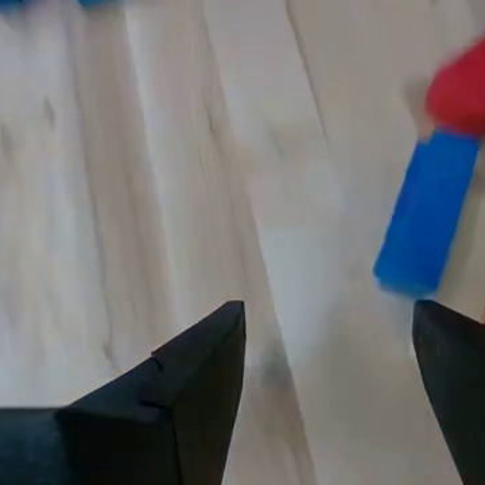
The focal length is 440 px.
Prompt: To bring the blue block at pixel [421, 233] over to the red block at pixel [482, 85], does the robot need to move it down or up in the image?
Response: up

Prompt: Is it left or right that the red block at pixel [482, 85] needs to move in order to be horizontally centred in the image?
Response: left

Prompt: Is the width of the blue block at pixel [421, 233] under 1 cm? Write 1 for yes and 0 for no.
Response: 0

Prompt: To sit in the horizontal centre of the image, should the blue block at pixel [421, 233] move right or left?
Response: left

